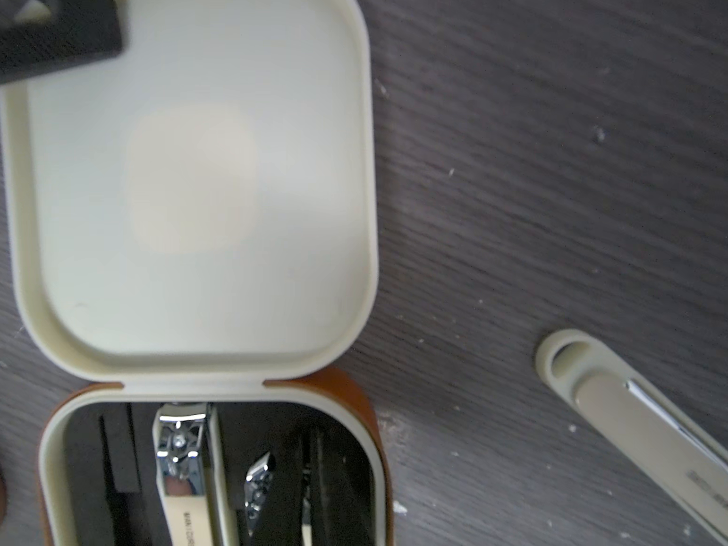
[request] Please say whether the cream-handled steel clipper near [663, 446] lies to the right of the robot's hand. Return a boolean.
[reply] True
